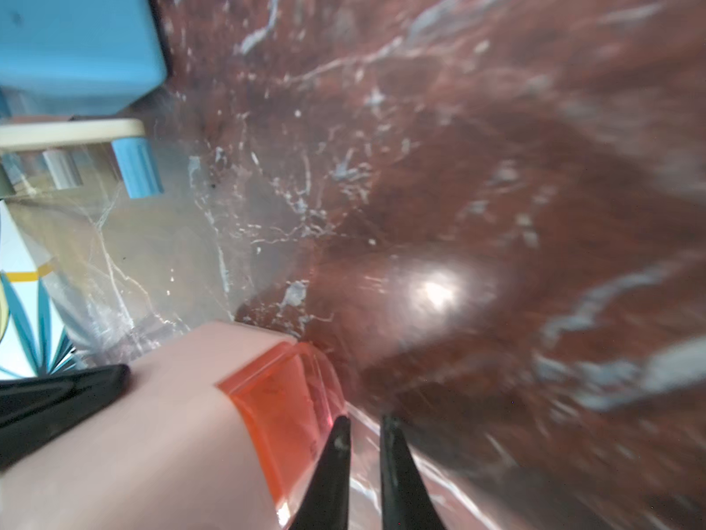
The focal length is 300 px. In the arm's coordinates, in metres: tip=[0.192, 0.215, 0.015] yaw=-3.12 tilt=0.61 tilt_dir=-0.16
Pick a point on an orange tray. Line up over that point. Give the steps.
Orange tray: at (286, 412)
Where the gripper would land: (378, 413)
Gap right in the picture ≈ -0.022 m
Gap up in the picture ≈ 0.004 m
Picture right, in the arm's axes = (cos(yaw), sin(yaw)) = (cos(-3.12), sin(-3.12)) = (-1.000, -0.022)
Picture up, in the arm's axes = (-sin(yaw), cos(yaw)) = (0.022, -1.000)
Move = gap right × picture right + gap up × picture up = -0.022 × (-1.000, -0.022) + 0.004 × (0.022, -1.000) = (0.022, -0.004) m
Goal = tip + move = (0.192, 0.215) + (0.022, -0.004) = (0.214, 0.211) m
Distance to move = √(0.022² + (-0.004)²) = 0.022 m
Lined up before moving (within 0.02 m)? 0.022 ≥ 0.02, so no
